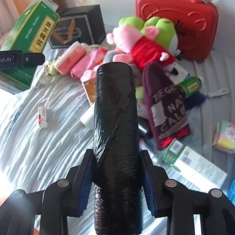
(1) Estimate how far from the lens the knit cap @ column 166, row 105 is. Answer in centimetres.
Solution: 31.7 cm.
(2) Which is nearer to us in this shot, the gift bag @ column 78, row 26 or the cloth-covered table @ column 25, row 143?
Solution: The cloth-covered table is closer to the camera.
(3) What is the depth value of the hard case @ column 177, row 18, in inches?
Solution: Close to 15.1 in.
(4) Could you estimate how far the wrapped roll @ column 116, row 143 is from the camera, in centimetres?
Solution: Close to 10.8 cm.
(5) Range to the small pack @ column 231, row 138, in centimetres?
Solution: 29.2 cm or so.
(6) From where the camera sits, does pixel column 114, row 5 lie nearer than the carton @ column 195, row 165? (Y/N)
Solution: N
